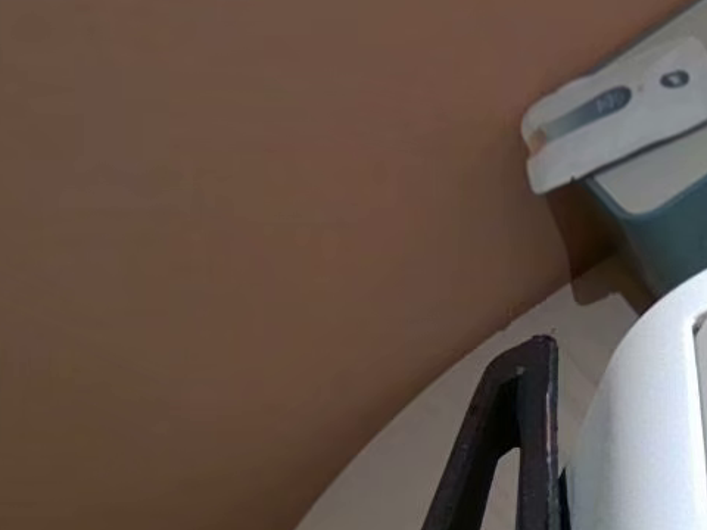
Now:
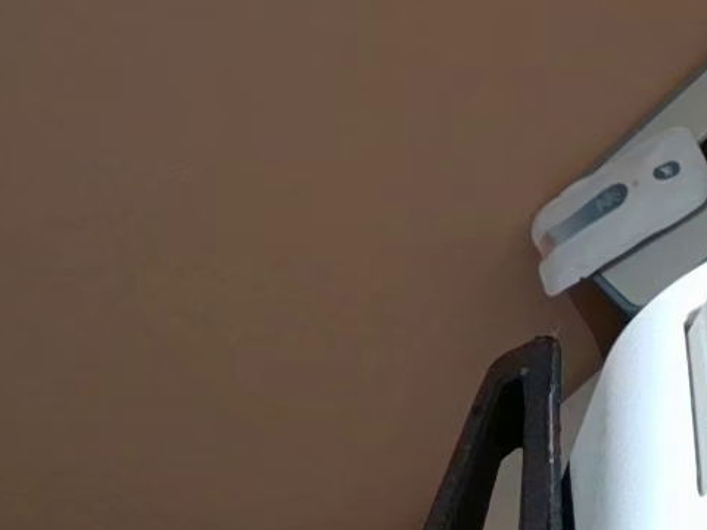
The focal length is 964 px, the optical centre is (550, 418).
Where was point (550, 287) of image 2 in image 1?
[537, 185]
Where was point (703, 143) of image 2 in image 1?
out of view
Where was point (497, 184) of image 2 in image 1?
[495, 69]
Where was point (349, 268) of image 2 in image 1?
[328, 134]
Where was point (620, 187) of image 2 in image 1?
[624, 90]
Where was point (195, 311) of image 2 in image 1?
[156, 154]
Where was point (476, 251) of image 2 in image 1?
[463, 137]
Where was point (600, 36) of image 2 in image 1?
out of view
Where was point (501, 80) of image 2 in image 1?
out of view
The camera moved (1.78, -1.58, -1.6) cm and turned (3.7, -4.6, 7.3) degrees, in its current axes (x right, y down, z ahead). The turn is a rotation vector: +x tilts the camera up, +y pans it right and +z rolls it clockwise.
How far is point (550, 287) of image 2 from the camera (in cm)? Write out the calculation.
Match in image 1: (537, 185)
Lens distortion: small
Without the rotation = (537, 185) rotated by (-3.7, 4.6, -7.3) degrees = (589, 248)
Shift in x = 589 - 550 = 39 px
Pixels from centre = 589 - 550 = 39 px
Depth = (focal length * move right - pixels from centre * move ahead) / shift = (964 * 1.78 - 39 * (-1.6)) / 39 = (1715.92 - (-62.4)) / 39 = 1778.32 / 39 = 45.6 cm
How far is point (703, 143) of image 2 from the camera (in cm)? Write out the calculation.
Match in image 1: out of view, so can't triangulate
Estimated depth: about 44.7 cm
